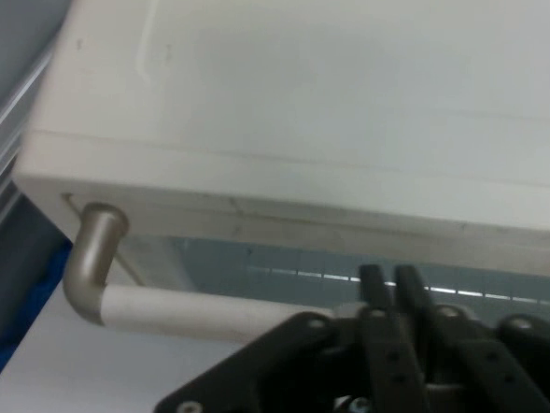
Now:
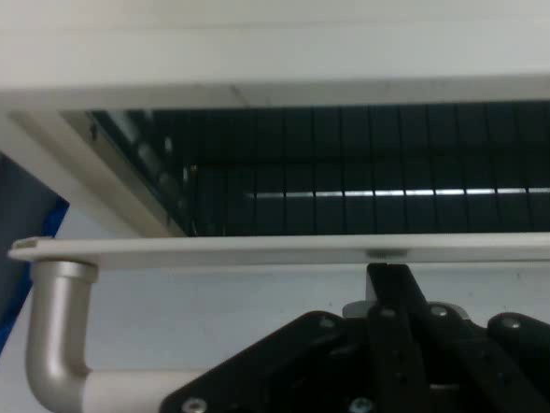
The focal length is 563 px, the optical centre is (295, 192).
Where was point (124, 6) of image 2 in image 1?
[162, 131]
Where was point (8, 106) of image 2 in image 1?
[64, 192]
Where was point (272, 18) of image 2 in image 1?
[267, 155]
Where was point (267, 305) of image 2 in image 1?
hidden
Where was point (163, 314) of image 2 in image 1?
[146, 364]
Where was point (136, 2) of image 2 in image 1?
[171, 130]
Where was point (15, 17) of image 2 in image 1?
[81, 128]
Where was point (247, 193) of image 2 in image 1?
[238, 264]
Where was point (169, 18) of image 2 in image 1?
[193, 145]
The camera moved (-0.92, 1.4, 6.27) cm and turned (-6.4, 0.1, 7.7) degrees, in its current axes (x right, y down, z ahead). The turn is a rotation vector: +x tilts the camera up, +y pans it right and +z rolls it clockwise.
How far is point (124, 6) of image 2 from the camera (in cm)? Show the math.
In image 1: (162, 131)
Lens distortion: small
Corrected for the turn = (162, 131) rotated by (6.4, -0.1, -7.7) degrees = (147, 85)
Shift in y = 85 − 6 = 79 px
Pixels from centre = 85 − 192 = -107 px
Depth = (focal length × move down − pixels from centre × move ahead) ÷ shift = (563 × 1.4 − (-107) × 6.27) ÷ 79 = (788.2 − (-670.89)) ÷ 79 = 1459.09 ÷ 79 = 18.5 cm
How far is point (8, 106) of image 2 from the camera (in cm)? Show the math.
In image 1: (64, 192)
Lens distortion: small
Corrected for the turn = (64, 192) rotated by (6.4, -0.1, -7.7) degrees = (60, 160)
Shift in y = 160 − 106 = 54 px
Pixels from centre = 160 − 192 = -32 px
Depth = (focal length × move down − pixels from centre × move ahead) ÷ shift = (563 × 1.4 − (-32) × 6.27) ÷ 54 = (788.2 − (-200.64)) ÷ 54 = 988.84 ÷ 54 = 18.3 cm
